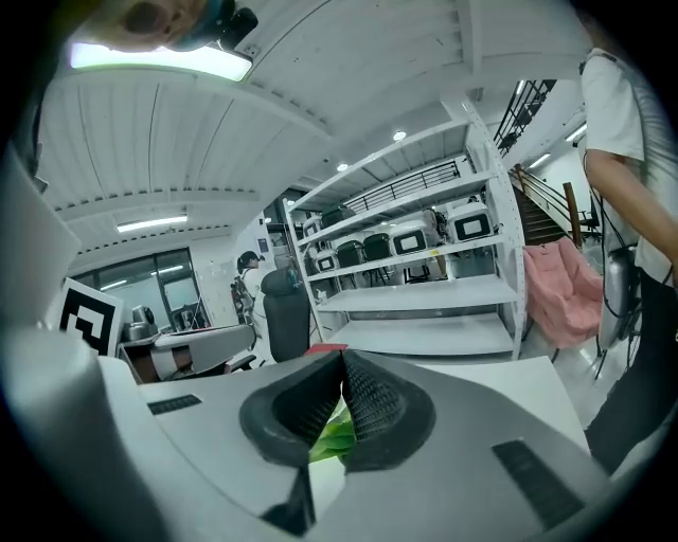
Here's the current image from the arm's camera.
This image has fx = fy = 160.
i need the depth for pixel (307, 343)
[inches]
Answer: It's roughly 33.0 in from the lens.
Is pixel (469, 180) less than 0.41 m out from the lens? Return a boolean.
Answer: false
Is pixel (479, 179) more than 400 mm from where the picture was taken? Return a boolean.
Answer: true
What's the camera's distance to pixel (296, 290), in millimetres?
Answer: Pixel (296, 290) sits about 894 mm away.
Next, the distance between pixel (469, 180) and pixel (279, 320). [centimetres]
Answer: About 155.1 cm, straight-line.
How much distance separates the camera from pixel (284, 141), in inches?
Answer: Close to 70.8 in.
